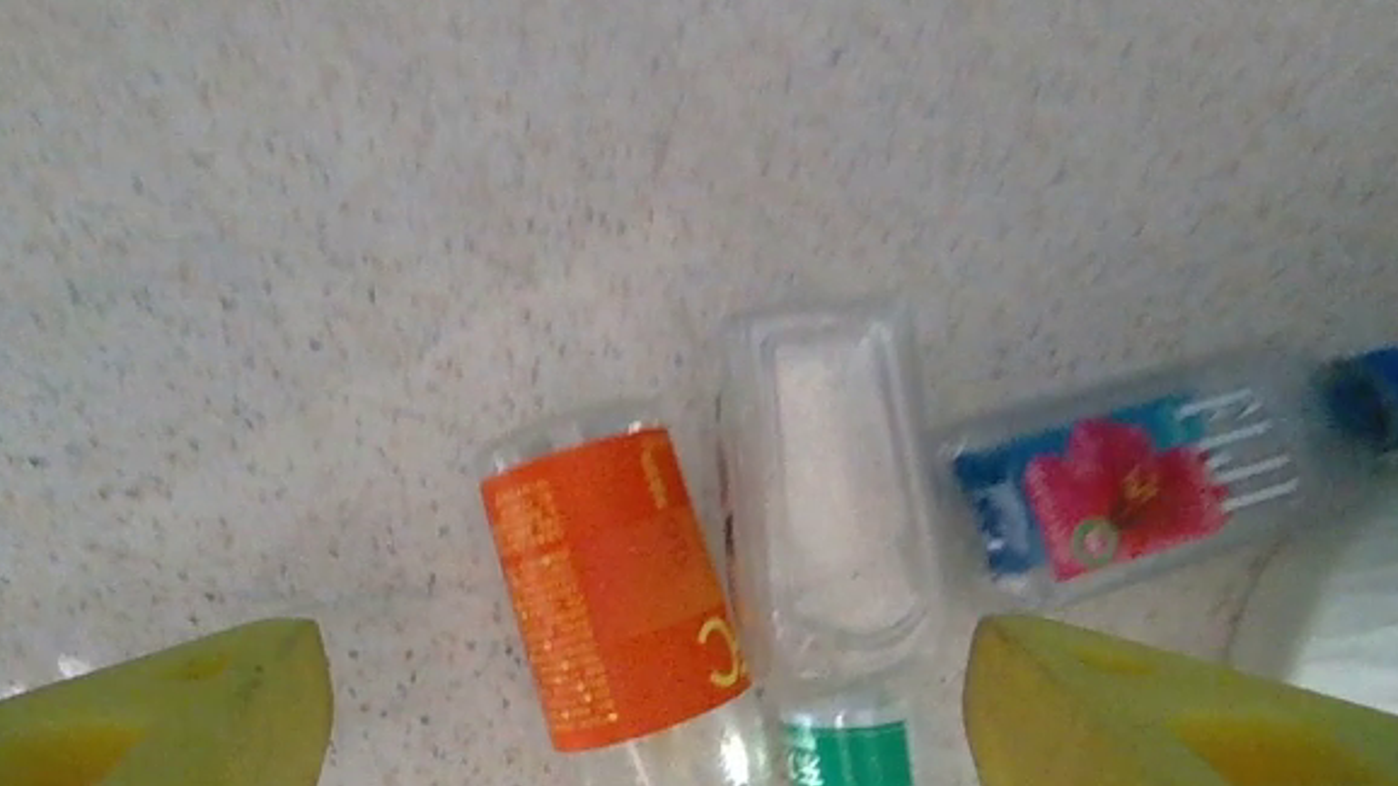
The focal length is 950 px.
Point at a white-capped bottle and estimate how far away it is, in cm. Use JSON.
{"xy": [654, 714], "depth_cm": 23.7}
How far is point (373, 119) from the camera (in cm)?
35.5
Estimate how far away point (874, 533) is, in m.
0.254
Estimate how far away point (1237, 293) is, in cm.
33.6
